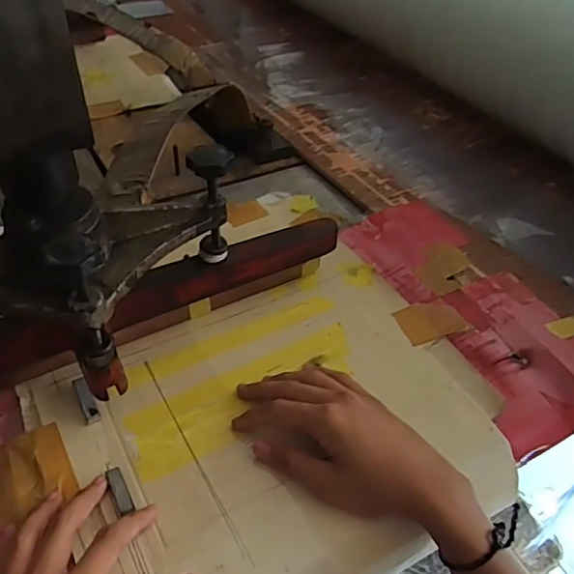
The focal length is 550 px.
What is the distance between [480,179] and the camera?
29.25 inches

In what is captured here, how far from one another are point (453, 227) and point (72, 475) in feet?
1.49

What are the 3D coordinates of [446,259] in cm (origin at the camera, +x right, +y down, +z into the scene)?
(16.6, -2.9, 57.4)

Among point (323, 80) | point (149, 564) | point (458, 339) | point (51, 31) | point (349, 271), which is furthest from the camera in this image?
point (323, 80)

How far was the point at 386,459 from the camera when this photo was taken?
0.37 m

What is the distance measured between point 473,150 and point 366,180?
18.4cm

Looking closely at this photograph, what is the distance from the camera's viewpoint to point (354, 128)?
2.509ft

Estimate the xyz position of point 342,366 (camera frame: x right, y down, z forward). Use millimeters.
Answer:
(47, 68, 469)

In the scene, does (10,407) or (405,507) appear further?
(10,407)

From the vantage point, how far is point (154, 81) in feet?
2.92

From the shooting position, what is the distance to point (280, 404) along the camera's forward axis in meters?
0.40

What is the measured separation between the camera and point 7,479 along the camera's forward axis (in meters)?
0.39

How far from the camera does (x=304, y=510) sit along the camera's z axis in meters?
0.38

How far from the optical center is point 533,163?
0.70m

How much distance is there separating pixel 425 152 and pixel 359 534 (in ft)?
1.86

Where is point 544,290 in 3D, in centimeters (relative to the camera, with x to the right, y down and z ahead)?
(24.9, 0.3, 53.4)

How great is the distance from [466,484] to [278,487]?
13.0 centimetres

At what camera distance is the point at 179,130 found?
782 mm

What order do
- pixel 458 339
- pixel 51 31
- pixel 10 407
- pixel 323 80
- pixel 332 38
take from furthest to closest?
pixel 332 38
pixel 323 80
pixel 458 339
pixel 10 407
pixel 51 31

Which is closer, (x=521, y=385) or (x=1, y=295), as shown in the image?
(x=1, y=295)

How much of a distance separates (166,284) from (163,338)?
0.05 meters

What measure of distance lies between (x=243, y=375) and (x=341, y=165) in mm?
345
